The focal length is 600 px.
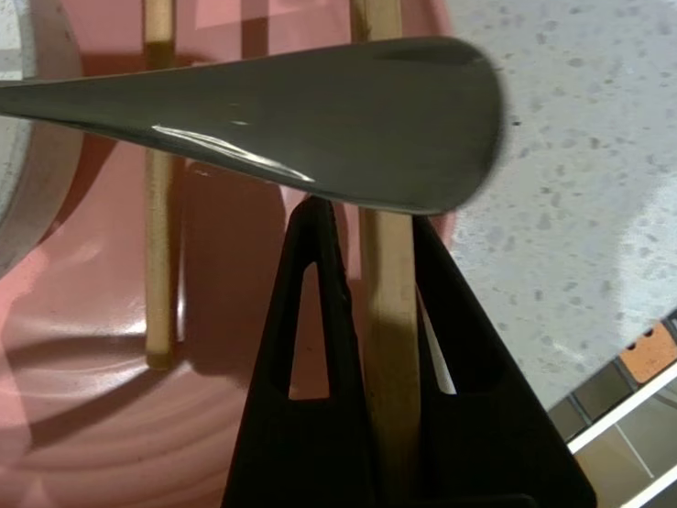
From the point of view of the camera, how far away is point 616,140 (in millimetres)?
180

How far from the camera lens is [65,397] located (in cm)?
16.8

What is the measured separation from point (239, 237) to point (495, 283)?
8.1 cm

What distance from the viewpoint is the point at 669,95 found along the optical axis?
17.9 cm

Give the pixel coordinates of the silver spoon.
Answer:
[242,119]

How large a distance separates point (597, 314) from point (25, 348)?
0.17 metres

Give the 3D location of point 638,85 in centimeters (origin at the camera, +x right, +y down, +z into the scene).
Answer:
(8.9, -5.0, 17.8)

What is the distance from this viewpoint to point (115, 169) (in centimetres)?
16.8

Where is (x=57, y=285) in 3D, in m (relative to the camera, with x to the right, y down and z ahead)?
(-0.084, 0.009, 0.173)

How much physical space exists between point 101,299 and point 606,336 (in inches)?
6.01

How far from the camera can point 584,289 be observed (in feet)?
0.61

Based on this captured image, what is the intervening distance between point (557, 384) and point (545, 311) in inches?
0.92

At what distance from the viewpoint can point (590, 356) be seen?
18.7 cm

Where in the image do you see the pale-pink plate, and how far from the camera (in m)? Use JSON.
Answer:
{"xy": [94, 411], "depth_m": 0.166}

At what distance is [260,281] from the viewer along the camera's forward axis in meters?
0.16

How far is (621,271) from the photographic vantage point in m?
0.18
